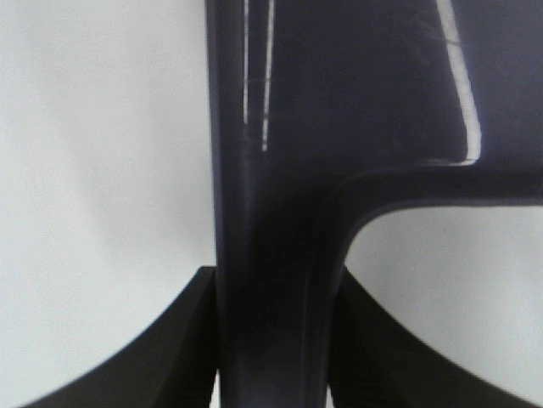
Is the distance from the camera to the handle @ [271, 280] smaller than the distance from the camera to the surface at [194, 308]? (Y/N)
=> N.
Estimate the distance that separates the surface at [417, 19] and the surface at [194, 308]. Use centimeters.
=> 9.1cm
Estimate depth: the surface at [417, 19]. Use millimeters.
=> Approximately 110mm.
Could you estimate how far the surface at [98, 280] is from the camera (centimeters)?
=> 17.7cm.
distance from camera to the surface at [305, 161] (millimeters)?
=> It's roughly 117mm from the lens.
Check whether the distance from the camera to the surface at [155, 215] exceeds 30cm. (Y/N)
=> N.
